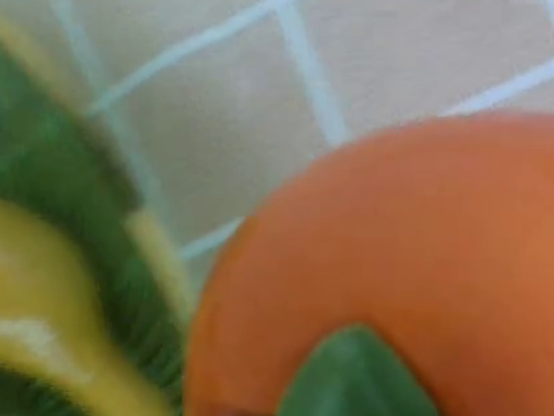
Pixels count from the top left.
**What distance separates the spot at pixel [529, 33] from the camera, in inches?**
Roughly 9.1 in from the viewpoint.

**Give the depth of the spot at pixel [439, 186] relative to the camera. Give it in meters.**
The depth is 0.102 m.

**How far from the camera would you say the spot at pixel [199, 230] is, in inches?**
About 10.4 in from the camera.

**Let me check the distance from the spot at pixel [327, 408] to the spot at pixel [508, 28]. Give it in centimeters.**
Estimated: 14.6 cm.

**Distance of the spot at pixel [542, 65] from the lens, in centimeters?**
Estimated at 23.0 cm.

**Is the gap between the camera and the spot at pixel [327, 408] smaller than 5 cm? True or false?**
false

